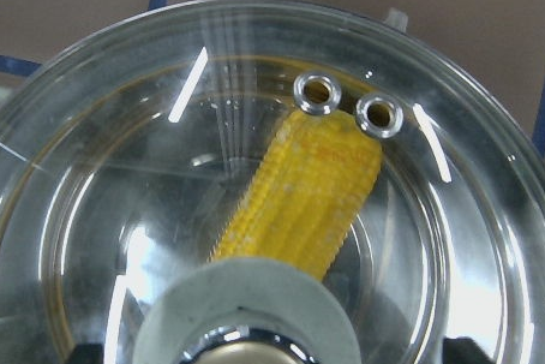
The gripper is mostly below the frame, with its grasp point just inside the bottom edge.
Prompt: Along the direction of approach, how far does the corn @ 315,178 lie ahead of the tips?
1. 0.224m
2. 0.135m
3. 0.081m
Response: 3

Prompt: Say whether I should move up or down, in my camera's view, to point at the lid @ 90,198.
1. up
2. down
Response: 1

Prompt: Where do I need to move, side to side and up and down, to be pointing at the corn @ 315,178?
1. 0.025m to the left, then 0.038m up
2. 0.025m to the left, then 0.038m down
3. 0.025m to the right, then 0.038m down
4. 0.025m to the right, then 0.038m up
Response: 4

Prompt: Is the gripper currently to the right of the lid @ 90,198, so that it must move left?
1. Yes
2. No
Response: 1

